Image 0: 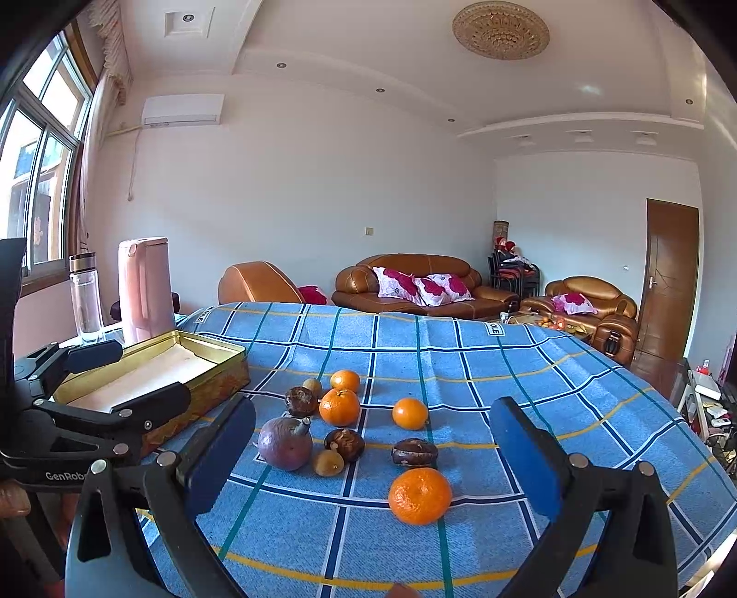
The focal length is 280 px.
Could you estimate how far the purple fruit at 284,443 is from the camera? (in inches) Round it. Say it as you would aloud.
Nine inches
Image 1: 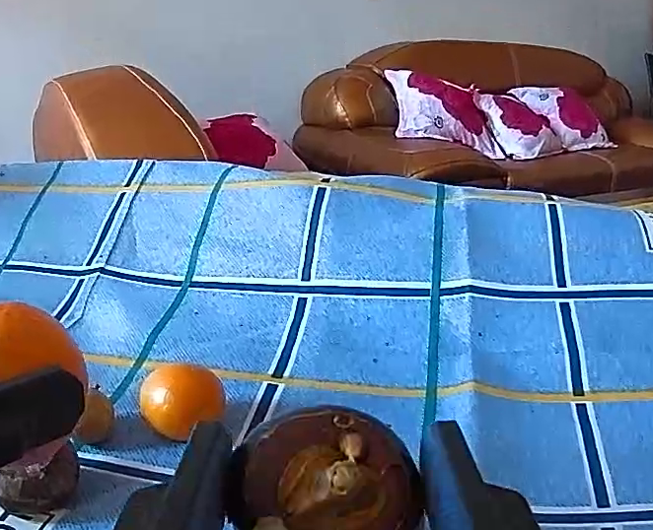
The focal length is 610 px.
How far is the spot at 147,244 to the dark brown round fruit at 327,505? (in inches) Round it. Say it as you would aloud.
Thirteen inches
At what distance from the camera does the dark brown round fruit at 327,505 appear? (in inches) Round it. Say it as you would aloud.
Four inches
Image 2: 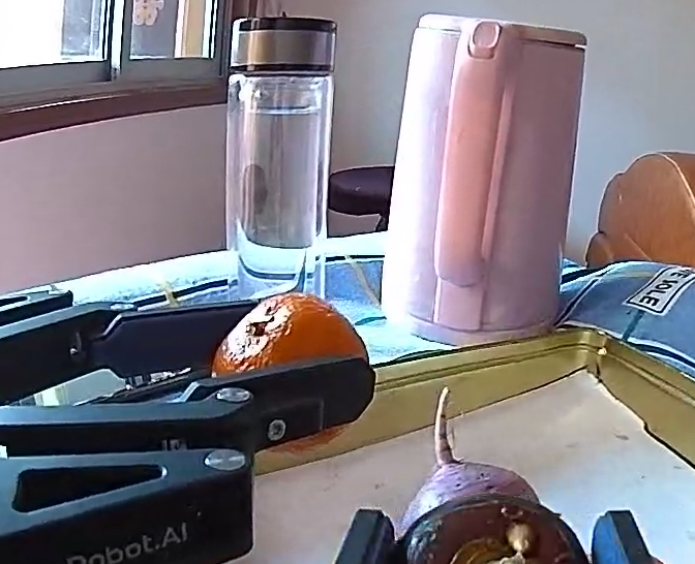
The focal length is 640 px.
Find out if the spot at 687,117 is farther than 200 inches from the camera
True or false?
False
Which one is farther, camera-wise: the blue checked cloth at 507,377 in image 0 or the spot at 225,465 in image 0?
The blue checked cloth at 507,377 in image 0
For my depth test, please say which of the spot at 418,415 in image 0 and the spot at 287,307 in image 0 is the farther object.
The spot at 287,307 in image 0
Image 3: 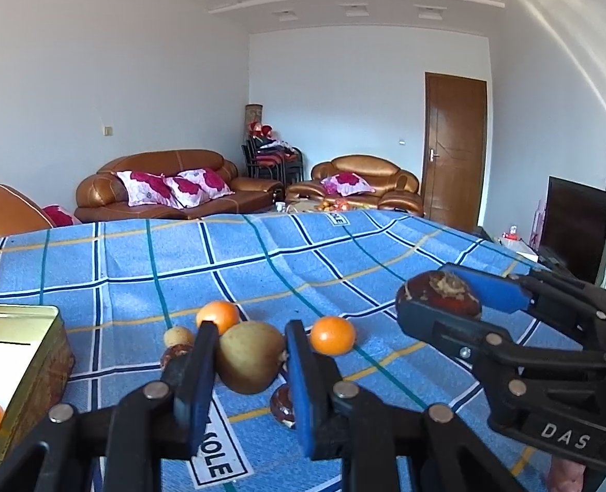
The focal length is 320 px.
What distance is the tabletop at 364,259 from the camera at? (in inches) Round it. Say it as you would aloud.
Nineteen inches
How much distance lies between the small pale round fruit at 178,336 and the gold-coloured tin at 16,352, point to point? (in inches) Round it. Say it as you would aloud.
Seven inches
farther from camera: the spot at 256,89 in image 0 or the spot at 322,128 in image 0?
The spot at 322,128 in image 0
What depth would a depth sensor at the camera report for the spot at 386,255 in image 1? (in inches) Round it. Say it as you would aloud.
Fourteen inches
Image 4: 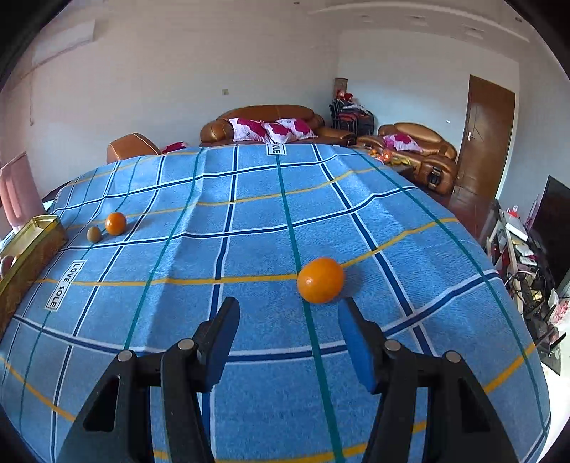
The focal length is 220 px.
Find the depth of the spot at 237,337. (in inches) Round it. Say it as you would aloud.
Six inches
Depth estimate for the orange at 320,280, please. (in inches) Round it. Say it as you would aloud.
Seven inches
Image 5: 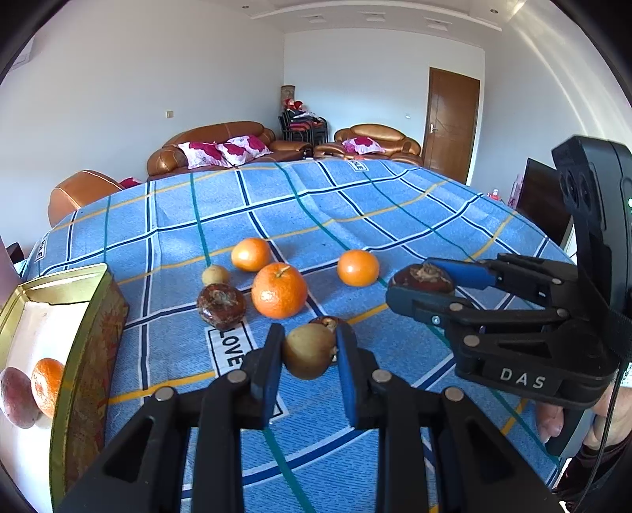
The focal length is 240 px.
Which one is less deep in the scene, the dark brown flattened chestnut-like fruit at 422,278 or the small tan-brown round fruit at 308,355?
The small tan-brown round fruit
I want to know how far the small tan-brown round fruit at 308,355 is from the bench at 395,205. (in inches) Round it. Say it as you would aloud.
Fourteen inches
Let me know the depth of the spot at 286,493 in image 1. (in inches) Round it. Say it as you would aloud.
Four inches
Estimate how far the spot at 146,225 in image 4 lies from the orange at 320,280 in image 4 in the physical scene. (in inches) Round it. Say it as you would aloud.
Eleven inches
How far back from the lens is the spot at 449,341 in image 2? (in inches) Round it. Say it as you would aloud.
Seventeen inches
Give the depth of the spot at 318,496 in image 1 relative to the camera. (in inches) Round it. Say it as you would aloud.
Four inches
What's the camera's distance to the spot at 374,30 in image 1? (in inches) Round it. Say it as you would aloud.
One hundred twelve inches
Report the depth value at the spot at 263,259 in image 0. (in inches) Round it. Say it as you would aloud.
One hundred inches
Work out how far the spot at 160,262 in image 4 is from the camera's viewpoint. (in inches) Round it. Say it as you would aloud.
Eight inches
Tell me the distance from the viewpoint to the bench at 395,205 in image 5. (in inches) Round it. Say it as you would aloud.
Fifteen inches
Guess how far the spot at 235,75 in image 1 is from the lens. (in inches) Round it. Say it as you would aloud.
One hundred four inches
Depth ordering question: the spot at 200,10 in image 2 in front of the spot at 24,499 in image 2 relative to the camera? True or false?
False
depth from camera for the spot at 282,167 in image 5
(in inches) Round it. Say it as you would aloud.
Sixteen inches
